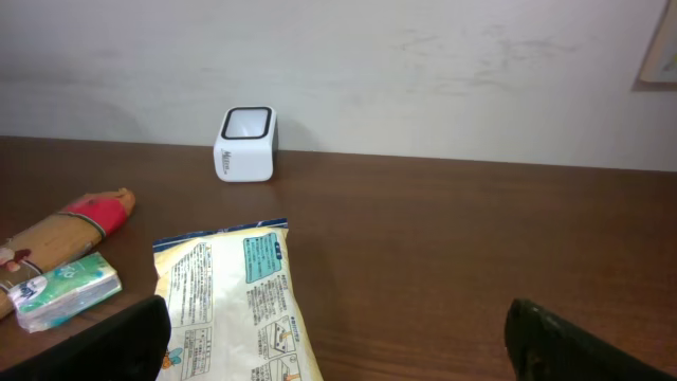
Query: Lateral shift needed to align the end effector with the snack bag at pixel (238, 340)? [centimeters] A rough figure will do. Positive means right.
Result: -7
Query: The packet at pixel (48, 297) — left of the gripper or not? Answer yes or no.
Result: Yes.
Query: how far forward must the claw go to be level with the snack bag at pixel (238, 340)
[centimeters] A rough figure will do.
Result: 11
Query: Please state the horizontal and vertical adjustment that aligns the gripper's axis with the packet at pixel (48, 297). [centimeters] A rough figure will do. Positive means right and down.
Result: -25, 13
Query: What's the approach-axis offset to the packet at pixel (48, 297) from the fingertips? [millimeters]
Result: 151
